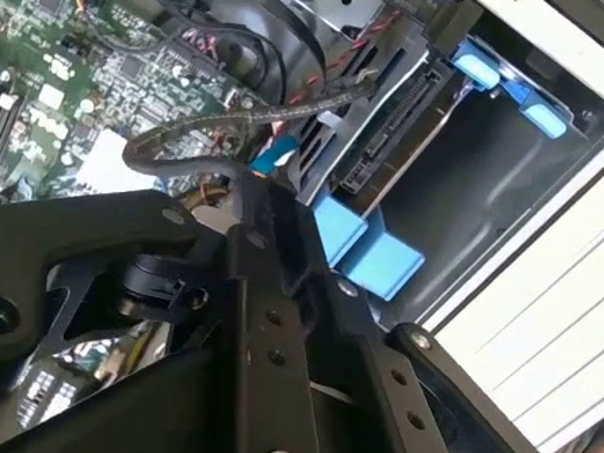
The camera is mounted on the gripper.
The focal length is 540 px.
The distance from the camera to the surface at (503, 161) is 250 mm.
The surface at (39, 194) lies at roughly 360 mm from the camera.
The depth of the surface at (374, 114) minus the depth of the surface at (69, 217) comes out to 122 mm.
The range offset of the surface at (207, 148) beyond the surface at (415, 383) is 248 mm.
Looking through the camera, the surface at (192, 269) is about 107 mm away.
